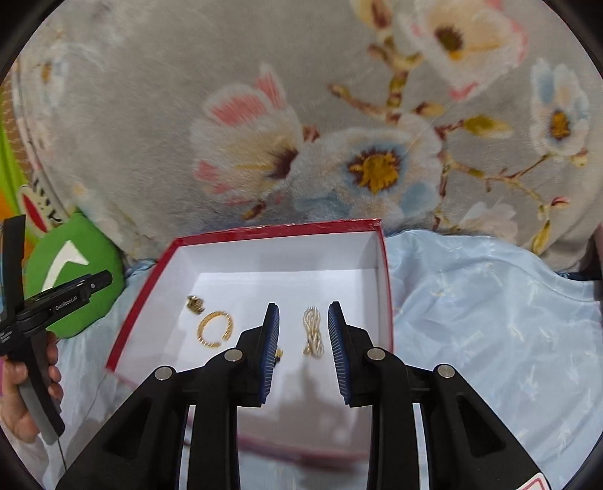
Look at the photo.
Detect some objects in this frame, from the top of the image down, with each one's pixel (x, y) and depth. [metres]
white box: [238, 272]; 0.383 m
gold ring: [195, 304]; 0.344 m

